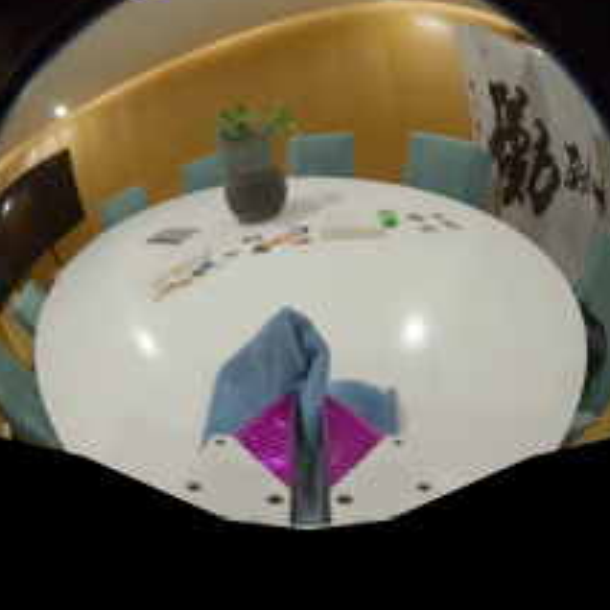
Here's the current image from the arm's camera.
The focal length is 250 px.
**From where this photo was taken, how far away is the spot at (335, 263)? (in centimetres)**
Around 50.3 centimetres.

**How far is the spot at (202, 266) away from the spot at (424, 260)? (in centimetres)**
Around 52.0 centimetres.

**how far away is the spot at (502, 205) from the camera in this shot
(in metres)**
Around 0.960 metres.

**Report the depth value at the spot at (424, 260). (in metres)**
Around 0.467 metres.

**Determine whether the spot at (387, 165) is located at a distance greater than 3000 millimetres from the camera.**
Nope.

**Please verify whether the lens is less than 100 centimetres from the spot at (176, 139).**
Nope.

